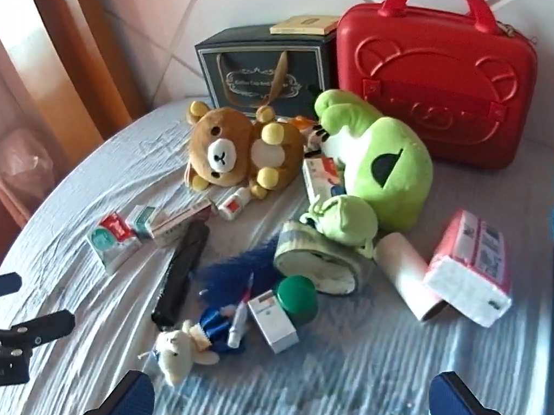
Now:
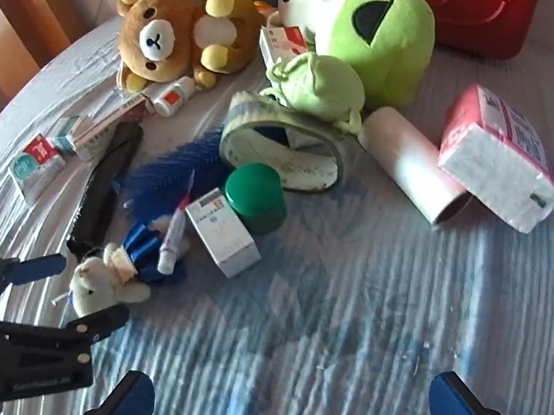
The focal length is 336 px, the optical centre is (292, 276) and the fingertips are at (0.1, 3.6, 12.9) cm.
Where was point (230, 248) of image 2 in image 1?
[279, 334]
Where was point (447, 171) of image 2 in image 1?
[429, 286]
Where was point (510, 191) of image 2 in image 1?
[473, 299]
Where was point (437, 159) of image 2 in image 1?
[423, 277]
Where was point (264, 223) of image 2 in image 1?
[302, 317]
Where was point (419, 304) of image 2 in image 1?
[406, 377]
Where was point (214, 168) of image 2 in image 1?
[267, 272]
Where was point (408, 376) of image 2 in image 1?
out of view
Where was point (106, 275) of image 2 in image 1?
[187, 344]
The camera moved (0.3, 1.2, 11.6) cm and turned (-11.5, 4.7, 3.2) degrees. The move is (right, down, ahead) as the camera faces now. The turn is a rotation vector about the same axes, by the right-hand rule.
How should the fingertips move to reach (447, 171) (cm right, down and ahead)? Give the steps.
In image 1: (429, 286)
Lens distortion: too large to triangulate
Depth by eye ≈ 20.5 cm
Right of the camera ≈ 10.6 cm
Down from the camera ≈ -7.2 cm
Offset = (right, down, depth) - fingertips = (10.6, -7.2, 20.5) - (0.1, 3.6, 12.9) = (10.5, -10.8, 7.6) cm
If I closed now, would that point be between the fingertips? no
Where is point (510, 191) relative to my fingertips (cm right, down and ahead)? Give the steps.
In image 1: (473, 299)
Lens distortion: too large to triangulate
Depth by eye ≈ 18.9 cm
Right of the camera ≈ 14.9 cm
Down from the camera ≈ -5.8 cm
Offset = (right, down, depth) - fingertips = (14.9, -5.8, 18.9) - (0.1, 3.6, 12.9) = (14.8, -9.4, 6.0) cm
If I closed now, would that point be between the fingertips? no
